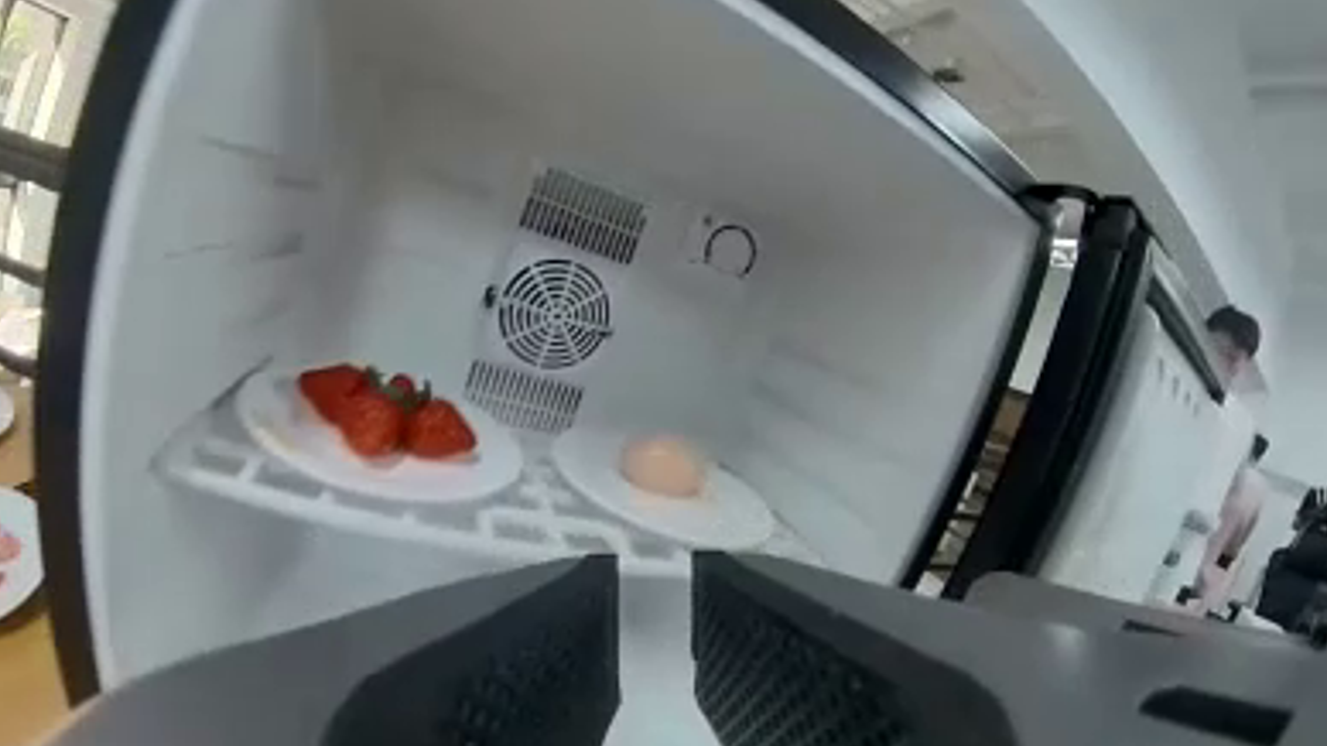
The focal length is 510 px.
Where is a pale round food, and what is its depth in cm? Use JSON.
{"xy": [665, 473], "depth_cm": 30.9}
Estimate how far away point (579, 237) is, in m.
0.366
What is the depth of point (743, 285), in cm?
41.9
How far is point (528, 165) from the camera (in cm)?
34.3
